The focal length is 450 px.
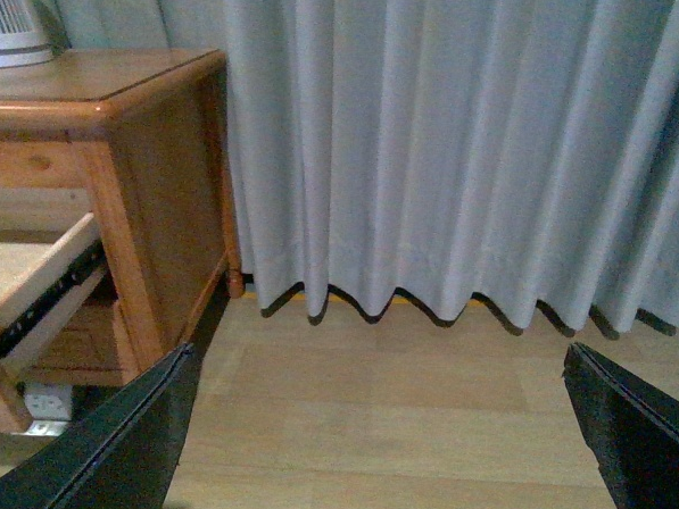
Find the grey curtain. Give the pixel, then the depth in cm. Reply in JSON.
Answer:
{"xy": [455, 151], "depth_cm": 76.4}

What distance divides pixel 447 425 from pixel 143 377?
2.383ft

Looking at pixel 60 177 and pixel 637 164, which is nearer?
pixel 60 177

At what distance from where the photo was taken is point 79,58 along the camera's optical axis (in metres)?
0.681

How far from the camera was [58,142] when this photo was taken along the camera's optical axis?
459mm

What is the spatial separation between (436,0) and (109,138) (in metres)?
0.483

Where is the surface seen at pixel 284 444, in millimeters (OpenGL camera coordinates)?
(-85, -297, -701)

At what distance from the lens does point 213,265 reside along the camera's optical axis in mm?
825

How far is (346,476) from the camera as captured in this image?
0.655 metres

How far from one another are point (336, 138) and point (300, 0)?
20.9cm

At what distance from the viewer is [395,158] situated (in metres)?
0.748

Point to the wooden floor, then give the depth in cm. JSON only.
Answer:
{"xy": [410, 425], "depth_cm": 73.2}

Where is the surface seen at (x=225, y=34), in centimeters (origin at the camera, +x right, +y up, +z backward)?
(-17.2, 33.3, -68.4)

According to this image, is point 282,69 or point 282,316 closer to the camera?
point 282,69

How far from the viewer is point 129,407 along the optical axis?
77 millimetres

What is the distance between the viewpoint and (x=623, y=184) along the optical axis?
2.277 feet

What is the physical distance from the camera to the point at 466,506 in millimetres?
617

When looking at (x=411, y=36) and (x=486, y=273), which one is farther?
(x=486, y=273)

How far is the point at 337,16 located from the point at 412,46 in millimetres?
120
